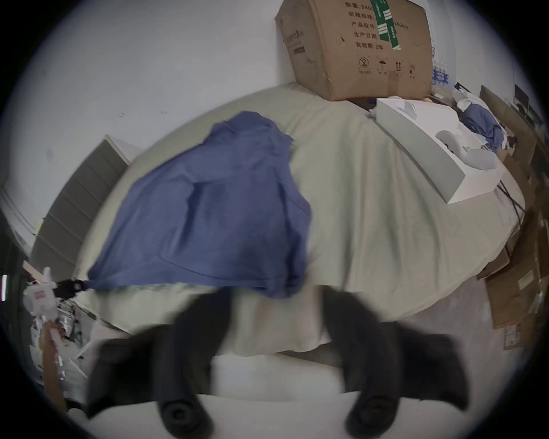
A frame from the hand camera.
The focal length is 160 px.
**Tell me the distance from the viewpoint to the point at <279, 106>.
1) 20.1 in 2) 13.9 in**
1)

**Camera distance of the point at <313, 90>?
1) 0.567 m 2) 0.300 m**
1)

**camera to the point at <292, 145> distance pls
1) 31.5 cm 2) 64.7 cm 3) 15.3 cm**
1)

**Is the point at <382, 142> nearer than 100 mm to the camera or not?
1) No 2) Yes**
1)

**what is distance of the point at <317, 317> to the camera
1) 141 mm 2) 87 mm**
1)

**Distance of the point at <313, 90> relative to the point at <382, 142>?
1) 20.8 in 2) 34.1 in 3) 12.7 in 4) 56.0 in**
1)

